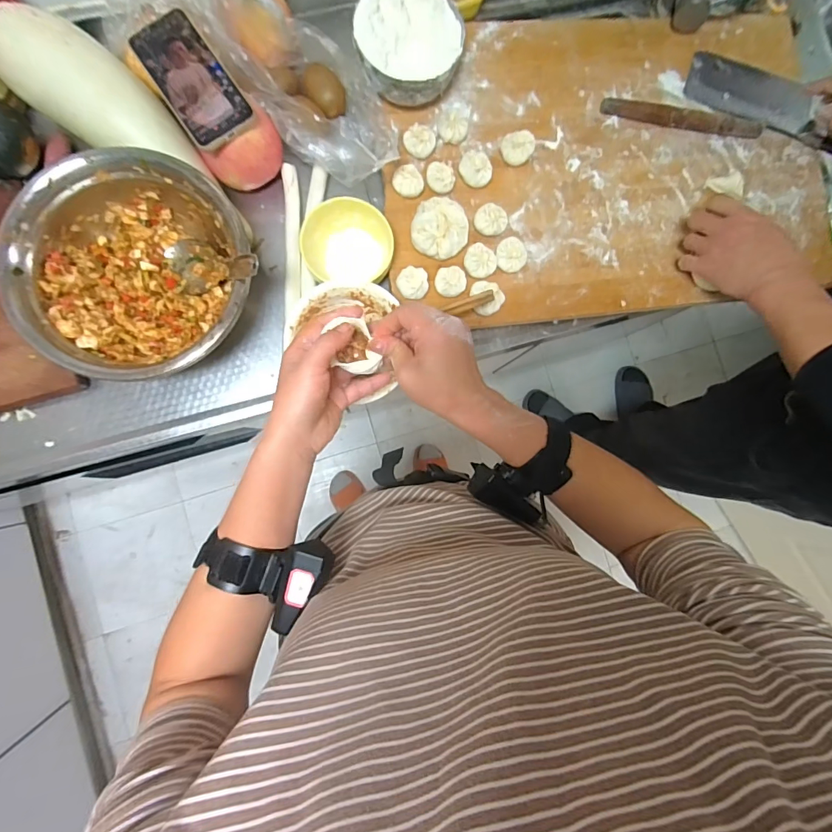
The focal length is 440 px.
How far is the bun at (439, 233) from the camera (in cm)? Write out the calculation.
Endpoints: (439, 196), (439, 261)
Real span ≈ 8.3 cm
Span in pixels = 261 - 196 = 65 px
Depth = focal length * real span / span in pixels = 440 * 8.3 / 65 = 56.2 cm
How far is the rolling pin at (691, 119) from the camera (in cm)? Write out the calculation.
Endpoints: (600, 105), (762, 132)
Real span ≈ 23.3 cm
Span in pixels = sqrt((762 - 600)^2 + (132 - 105)^2) = 164 px
Depth = focal length * real span / span in pixels = 440 * 23.3 / 164 = 62.5 cm
